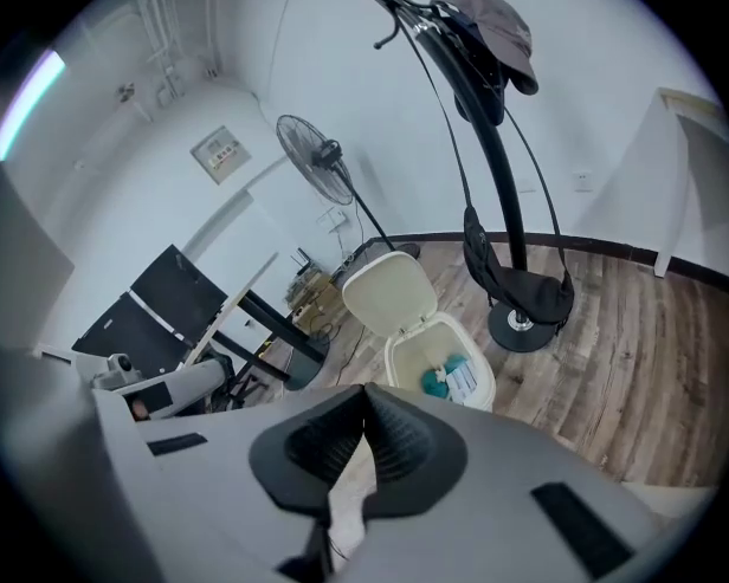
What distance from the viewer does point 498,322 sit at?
74.5 cm

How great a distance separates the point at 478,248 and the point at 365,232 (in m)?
2.303

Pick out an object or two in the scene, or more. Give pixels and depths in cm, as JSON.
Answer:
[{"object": "open bin", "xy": [444, 367], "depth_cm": 64.0}]

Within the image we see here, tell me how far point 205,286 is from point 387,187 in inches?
65.33

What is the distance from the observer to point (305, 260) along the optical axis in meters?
2.125

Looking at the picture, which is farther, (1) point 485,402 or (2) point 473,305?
(2) point 473,305

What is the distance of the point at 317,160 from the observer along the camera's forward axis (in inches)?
47.26

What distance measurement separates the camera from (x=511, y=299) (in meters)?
0.374

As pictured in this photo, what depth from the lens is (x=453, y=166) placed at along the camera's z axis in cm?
94.5

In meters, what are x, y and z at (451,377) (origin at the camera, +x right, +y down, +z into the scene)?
(0.327, 0.322, 0.600)

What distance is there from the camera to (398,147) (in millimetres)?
1104

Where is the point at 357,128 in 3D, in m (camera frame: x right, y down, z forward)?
(-0.044, -1.319, 1.163)

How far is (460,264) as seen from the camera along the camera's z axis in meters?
1.218

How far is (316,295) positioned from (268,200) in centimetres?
132.3

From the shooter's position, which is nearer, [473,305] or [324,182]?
[473,305]

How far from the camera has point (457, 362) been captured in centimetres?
62.1

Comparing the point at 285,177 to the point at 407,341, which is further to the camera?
the point at 285,177

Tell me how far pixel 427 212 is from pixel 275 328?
5.026 ft
